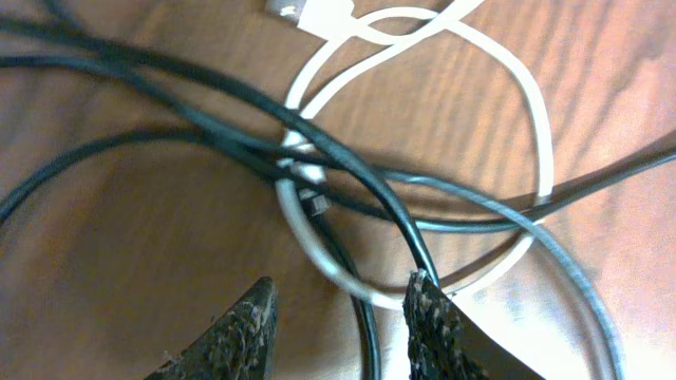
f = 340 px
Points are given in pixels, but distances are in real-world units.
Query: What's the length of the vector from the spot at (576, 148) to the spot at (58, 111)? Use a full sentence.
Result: From the spot at (576, 148) to the spot at (58, 111) it is 20.2 cm.
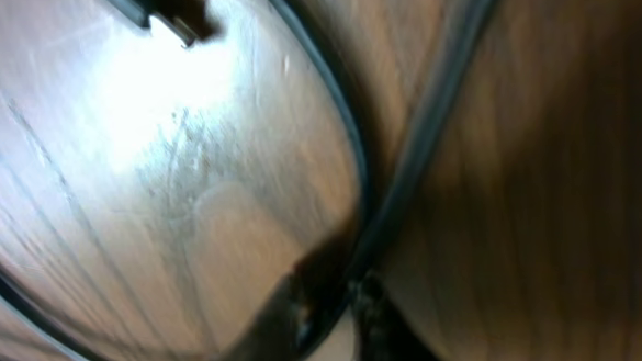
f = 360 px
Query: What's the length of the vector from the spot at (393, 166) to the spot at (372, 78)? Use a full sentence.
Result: From the spot at (393, 166) to the spot at (372, 78) it is 1.9 cm.
